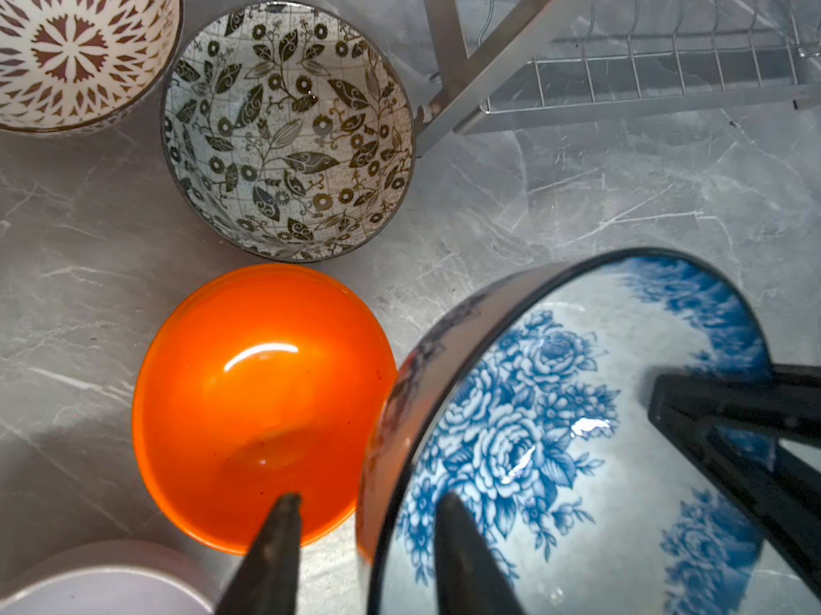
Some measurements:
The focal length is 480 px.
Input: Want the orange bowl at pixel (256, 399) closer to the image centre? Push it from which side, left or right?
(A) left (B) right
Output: A
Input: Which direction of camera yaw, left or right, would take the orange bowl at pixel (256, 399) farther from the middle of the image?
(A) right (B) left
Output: A
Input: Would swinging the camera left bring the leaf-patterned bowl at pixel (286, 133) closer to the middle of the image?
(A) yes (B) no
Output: A
